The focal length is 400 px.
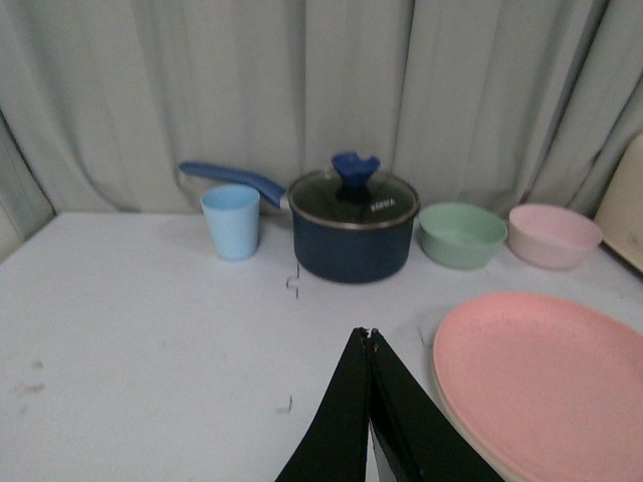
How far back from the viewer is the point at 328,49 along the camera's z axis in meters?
0.481

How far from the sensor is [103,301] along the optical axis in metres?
0.479

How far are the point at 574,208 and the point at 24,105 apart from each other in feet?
2.640

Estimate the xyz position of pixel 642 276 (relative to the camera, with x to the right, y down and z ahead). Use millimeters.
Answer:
(435, 40, 538)

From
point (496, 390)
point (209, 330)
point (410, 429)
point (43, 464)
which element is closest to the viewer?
point (410, 429)

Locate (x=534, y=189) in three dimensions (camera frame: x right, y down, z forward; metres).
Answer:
(0.328, -0.088, 0.612)

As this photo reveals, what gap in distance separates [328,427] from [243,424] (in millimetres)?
313

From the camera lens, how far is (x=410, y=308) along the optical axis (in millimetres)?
477

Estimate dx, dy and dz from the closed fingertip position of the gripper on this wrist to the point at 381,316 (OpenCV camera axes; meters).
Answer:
(0.060, 0.060, 0.362)

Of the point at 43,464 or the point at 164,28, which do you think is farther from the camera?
the point at 164,28

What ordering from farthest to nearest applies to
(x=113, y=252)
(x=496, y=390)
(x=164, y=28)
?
1. (x=113, y=252)
2. (x=164, y=28)
3. (x=496, y=390)

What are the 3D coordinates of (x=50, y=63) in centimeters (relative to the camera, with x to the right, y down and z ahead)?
(-33.9, -23.0, 49.8)

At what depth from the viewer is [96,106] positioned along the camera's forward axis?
0.532 m

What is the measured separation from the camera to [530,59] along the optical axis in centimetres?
50.0

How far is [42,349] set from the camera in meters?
0.416

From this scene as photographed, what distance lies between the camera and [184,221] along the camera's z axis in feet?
2.075

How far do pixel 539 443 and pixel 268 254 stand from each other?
1.241 ft

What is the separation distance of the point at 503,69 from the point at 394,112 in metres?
0.145

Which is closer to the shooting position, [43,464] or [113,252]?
[43,464]

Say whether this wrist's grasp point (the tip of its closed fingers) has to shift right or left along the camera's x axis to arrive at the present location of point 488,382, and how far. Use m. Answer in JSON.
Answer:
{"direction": "right", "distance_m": 0.150}

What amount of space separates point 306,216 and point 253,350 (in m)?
0.164

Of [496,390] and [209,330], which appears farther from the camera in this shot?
[209,330]

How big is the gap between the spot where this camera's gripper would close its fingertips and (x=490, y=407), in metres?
0.316

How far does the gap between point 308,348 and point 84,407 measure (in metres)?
0.214

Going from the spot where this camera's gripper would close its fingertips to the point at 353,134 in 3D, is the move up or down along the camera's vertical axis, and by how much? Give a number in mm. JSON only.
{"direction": "up", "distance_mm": 177}

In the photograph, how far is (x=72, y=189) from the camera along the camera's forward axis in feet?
2.013

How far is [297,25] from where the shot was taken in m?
0.474
